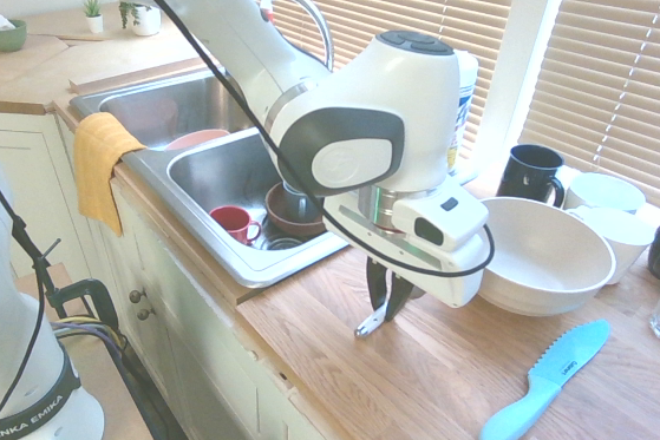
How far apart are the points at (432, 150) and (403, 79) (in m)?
0.073
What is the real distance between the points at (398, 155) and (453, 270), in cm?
13.2
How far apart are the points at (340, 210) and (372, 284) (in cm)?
10.4
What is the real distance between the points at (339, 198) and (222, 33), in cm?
22.6
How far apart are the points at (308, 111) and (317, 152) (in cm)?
3.3
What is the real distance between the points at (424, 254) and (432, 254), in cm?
1.1
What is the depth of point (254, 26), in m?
0.422
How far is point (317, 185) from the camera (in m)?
0.388
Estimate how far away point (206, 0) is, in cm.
38.7
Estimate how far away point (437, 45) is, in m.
0.372
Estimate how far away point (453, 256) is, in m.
0.434
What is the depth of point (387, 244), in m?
0.511
